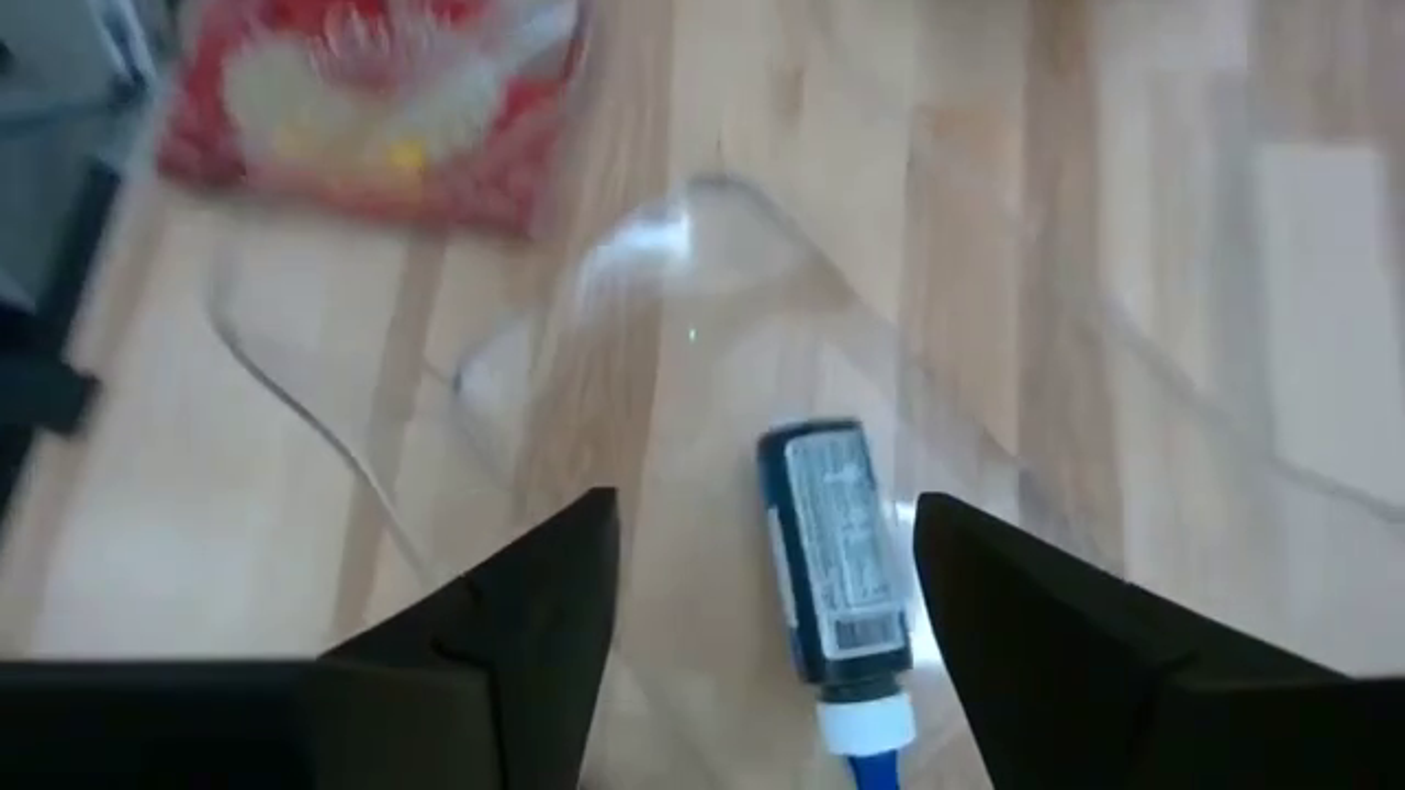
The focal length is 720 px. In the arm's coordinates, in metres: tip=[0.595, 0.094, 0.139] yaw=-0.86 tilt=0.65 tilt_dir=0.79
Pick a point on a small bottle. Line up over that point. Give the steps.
Small bottle: pixel (835, 558)
Where the gripper would land: (760, 572)
Gap right in the picture ~ 0.021 m
Gap up in the picture ~ 0.002 m
Picture right, in the arm's axes = (cos(yaw), sin(yaw)) = (cos(-0.86), sin(-0.86)) = (0.652, -0.758)
Picture up, in the arm's axes = (-sin(yaw), cos(yaw)) = (0.758, 0.652)
Move = gap right * picture right + gap up * picture up = 0.021 * (0.652, -0.758) + 0.002 * (0.758, 0.652) = (0.015, -0.015) m
New position = tip + move = (0.595, 0.094) + (0.015, -0.015) = (0.610, 0.079) m
Length of the move = sqrt(0.015**2 + (-0.015)**2) = 0.021 m
Lined up to begin with (within 0.02 m)? 0.021 >= 0.02, so no
